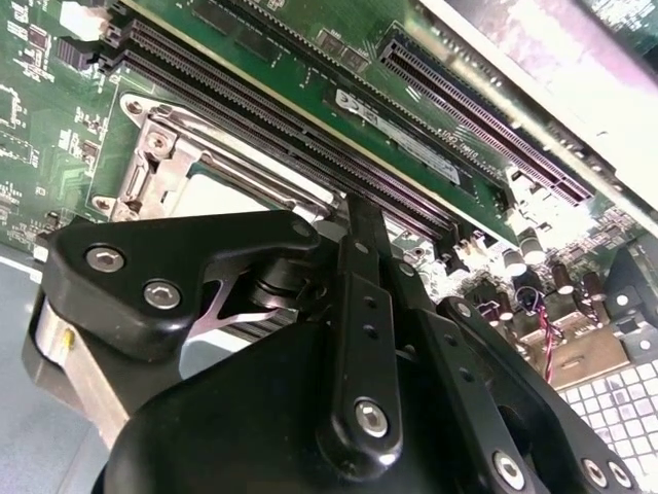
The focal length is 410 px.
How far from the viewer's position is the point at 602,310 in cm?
18.0

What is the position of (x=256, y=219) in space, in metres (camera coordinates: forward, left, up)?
(0.107, 0.019, 0.007)

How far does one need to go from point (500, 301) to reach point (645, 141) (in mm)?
140

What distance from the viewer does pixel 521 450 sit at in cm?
8.5

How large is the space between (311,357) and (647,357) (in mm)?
156

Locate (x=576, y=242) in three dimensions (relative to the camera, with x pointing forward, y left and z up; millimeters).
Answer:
(168, -103, 1)

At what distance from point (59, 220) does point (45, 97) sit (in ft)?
0.216

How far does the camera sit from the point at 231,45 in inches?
3.91

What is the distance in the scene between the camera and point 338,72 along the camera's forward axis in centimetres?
12.4

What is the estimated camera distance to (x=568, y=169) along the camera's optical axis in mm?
134

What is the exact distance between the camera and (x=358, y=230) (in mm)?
128

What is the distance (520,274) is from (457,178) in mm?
68

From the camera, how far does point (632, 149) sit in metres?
0.061

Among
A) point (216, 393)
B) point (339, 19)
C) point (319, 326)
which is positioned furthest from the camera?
point (339, 19)

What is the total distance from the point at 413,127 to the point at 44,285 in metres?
0.109

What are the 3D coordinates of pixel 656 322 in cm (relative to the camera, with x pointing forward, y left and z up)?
(16.0, -13.1, -3.1)

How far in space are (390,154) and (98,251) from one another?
77mm

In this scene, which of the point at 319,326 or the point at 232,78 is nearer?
the point at 319,326

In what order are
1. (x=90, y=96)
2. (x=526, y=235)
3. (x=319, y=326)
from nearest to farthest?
(x=319, y=326), (x=90, y=96), (x=526, y=235)

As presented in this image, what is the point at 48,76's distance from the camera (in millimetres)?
137

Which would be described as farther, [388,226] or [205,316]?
[388,226]

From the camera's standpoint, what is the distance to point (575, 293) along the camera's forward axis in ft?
0.595

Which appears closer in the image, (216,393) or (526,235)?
(216,393)
